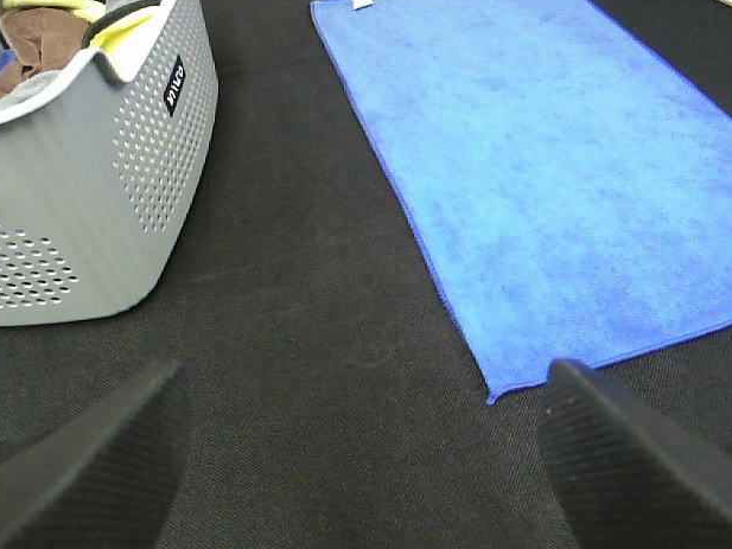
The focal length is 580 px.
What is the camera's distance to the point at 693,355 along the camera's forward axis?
0.407 m

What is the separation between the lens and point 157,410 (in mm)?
104

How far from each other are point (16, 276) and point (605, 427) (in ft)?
1.302

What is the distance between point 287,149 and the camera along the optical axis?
56.0 cm

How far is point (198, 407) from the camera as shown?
1.302ft

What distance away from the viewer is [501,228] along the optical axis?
0.486 metres

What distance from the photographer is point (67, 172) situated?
1.107 feet

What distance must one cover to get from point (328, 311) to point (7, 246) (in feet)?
0.696

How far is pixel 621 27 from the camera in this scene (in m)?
0.669

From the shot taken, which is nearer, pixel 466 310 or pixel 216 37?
pixel 466 310

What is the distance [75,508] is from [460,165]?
49.3 centimetres

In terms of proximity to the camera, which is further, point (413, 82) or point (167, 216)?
point (413, 82)

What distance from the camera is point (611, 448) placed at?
3.72 inches

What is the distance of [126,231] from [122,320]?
0.080 meters

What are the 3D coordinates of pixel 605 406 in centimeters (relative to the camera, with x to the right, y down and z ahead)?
(3.9, 2.1, 9.7)

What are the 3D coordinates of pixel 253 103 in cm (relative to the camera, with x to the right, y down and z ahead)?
(-11.8, -17.9, 60.8)

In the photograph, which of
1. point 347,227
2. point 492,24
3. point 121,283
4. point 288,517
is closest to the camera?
point 288,517

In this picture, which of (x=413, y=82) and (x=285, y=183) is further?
(x=413, y=82)

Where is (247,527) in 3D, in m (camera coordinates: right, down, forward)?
(-0.069, 0.146, 0.349)

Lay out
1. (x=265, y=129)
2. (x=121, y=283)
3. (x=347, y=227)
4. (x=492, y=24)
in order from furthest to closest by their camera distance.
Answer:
(x=492, y=24), (x=265, y=129), (x=347, y=227), (x=121, y=283)

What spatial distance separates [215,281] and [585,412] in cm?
39.4

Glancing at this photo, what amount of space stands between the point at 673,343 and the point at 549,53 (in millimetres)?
372

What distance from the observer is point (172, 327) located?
0.437m
